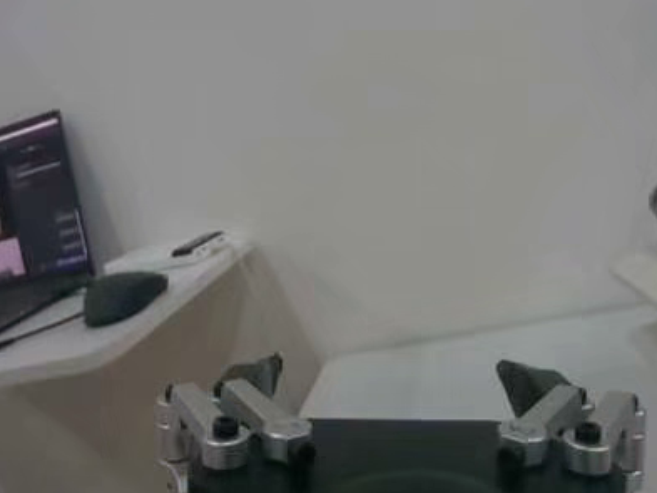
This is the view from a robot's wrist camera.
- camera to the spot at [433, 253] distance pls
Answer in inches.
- The spot at [433, 253] sits about 29.4 inches away.
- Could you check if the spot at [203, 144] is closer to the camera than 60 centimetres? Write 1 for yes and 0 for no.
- 0
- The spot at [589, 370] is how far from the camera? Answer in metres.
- Somewhere near 0.589 metres.
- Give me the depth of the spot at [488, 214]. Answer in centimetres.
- Estimated at 71.3 centimetres.
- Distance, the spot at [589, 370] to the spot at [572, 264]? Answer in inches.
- It's about 6.4 inches.
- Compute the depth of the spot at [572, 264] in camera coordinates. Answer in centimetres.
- The depth is 70.0 centimetres.
